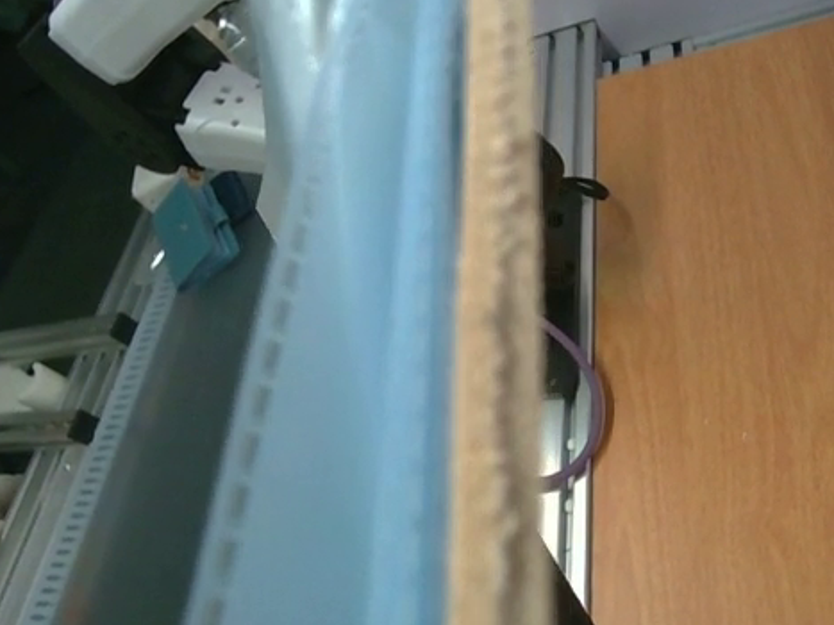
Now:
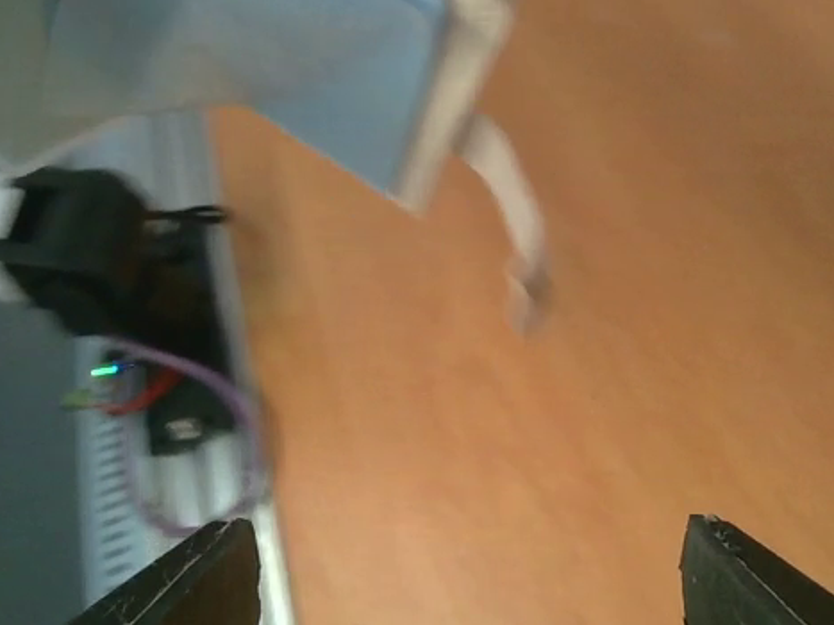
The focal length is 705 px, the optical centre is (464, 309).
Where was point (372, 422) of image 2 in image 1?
[708, 436]
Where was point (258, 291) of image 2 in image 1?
[615, 273]
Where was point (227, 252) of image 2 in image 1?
[592, 227]
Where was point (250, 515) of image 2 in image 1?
[566, 480]
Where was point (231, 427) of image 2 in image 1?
[566, 394]
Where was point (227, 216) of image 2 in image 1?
[601, 192]
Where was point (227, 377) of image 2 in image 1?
[578, 347]
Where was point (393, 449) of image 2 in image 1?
[726, 470]
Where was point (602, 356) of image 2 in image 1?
out of view
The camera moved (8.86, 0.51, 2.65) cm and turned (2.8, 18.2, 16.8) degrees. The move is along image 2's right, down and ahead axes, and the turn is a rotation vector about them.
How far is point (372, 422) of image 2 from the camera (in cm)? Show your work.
Match in image 1: (708, 436)
Lens distortion: small
Without the rotation = (708, 436) rotated by (-2.8, -18.2, -16.8) degrees = (508, 422)
Parallax in x = 508 − 372 = 136 px
Pixels from centre = 508 − 464 = 44 px
Depth = (focal length × move right − pixels from centre × move ahead) ÷ parallax = (705 × 8.86 − 44 × 2.65) ÷ 136 = (6246.3 − 116.6) ÷ 136 = 6129.7 ÷ 136 = 45.1 cm
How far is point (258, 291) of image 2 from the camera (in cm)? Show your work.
Match in image 1: (615, 273)
Lens distortion: small
Without the rotation = (615, 273) rotated by (-2.8, -18.2, -16.8) degrees = (380, 299)
Parallax in x = 380 − 258 = 122 px
Pixels from centre = 380 − 464 = -84 px
Depth = (focal length × move right − pixels from centre × move ahead) ÷ parallax = (705 × 8.86 − (-84) × 2.65) ÷ 122 = (6246.3 − (-222.6)) ÷ 122 = 6468.9 ÷ 122 = 53.0 cm
